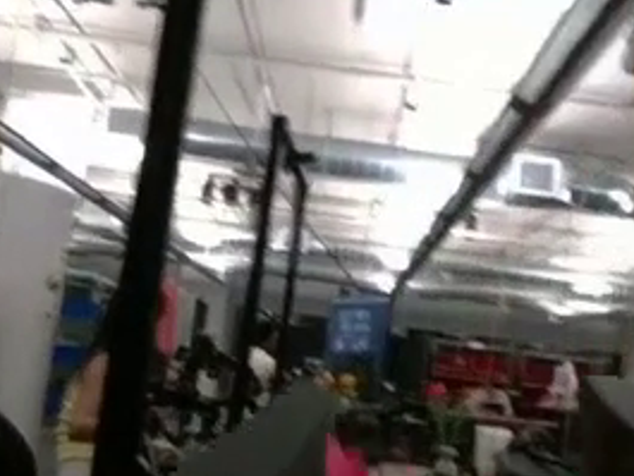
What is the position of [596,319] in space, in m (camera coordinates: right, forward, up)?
(2.019, 5.472, -0.585)

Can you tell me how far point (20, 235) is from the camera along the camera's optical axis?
18.398ft

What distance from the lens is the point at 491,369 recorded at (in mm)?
5045

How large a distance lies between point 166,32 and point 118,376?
0.337 meters

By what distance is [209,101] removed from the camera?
5.166 m

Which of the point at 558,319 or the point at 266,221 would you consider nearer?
the point at 266,221

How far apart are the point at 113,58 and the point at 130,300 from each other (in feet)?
13.716

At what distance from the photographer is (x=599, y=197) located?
5.387 metres

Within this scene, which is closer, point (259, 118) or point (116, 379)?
point (116, 379)

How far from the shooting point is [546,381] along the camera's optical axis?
499.4 cm

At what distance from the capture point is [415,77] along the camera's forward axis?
4.625m

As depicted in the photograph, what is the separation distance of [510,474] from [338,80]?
4.270 metres

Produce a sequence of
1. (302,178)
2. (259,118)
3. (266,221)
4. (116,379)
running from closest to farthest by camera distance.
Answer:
(116,379) < (266,221) < (302,178) < (259,118)

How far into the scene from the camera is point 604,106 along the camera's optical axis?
456.7 centimetres

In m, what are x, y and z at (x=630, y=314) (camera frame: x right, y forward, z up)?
(2.243, 5.415, -0.546)

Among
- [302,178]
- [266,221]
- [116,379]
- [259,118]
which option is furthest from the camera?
[259,118]

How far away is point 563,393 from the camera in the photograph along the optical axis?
194.85 inches

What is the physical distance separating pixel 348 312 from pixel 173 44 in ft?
9.294

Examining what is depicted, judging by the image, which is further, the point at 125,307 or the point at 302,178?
the point at 302,178

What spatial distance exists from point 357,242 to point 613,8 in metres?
3.541

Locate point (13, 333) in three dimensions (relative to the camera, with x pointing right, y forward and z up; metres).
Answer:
(-2.120, 5.552, -0.676)

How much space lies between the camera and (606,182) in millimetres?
5405

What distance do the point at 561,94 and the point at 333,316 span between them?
1.420 metres
